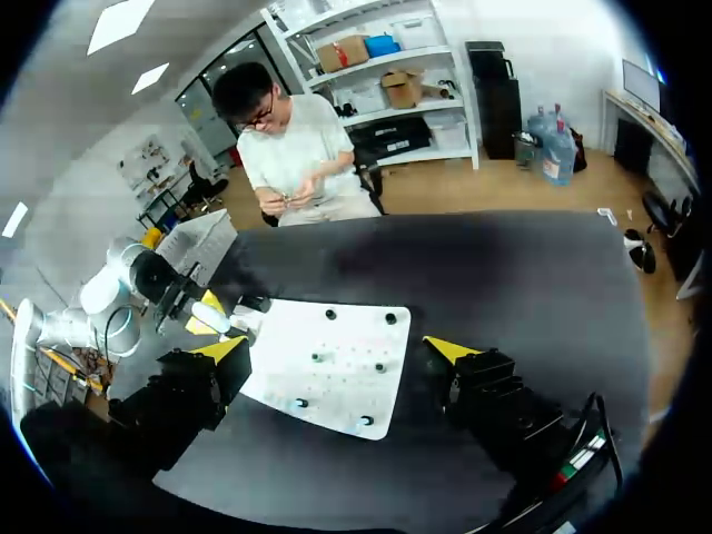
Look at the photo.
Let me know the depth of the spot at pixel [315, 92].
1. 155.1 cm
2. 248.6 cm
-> 1.
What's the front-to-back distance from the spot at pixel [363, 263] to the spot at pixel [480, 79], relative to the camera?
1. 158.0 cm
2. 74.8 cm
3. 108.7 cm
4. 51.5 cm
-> 2.
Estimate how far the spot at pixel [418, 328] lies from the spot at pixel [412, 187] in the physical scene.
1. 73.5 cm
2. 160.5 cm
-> 2.
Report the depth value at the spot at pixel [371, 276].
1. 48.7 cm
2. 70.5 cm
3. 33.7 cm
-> 3.
